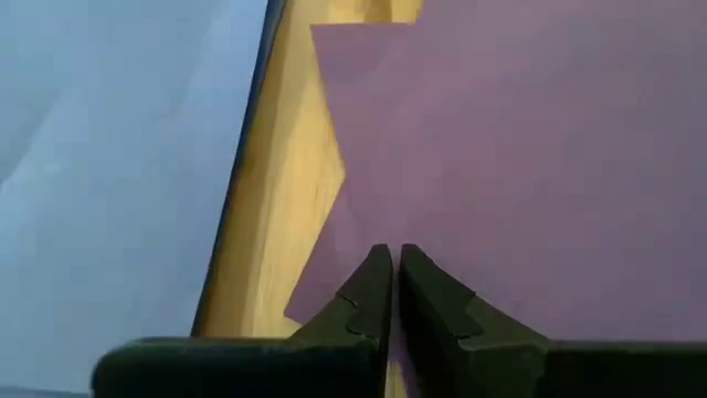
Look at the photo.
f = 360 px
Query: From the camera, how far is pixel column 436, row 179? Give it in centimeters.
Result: Approx. 12.0 cm.
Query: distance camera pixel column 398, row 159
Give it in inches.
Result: Approx. 4.8 in.
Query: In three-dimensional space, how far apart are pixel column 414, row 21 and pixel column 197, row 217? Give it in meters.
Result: Approx. 0.108 m.
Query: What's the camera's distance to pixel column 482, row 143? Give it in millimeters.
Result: Approx. 125 mm.
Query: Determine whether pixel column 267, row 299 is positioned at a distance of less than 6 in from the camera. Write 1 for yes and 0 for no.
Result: 1
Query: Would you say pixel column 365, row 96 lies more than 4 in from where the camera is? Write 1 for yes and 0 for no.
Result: 1
